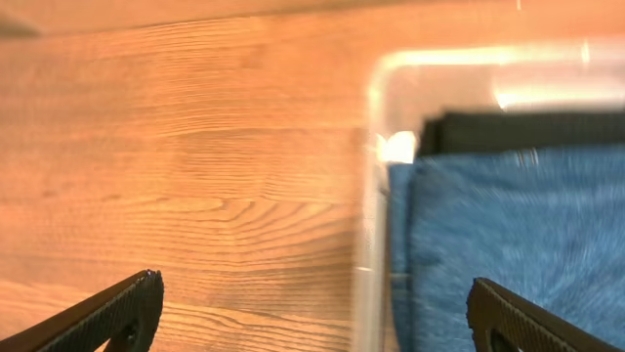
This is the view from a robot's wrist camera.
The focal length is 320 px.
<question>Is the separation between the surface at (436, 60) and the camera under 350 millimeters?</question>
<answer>yes</answer>
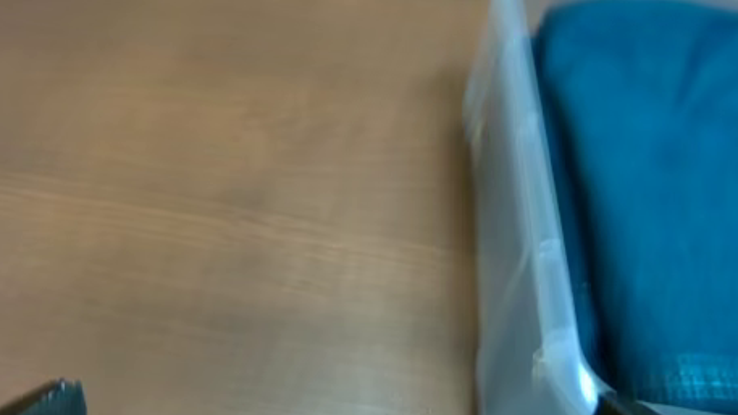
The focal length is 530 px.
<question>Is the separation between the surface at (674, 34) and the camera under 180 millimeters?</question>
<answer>no</answer>
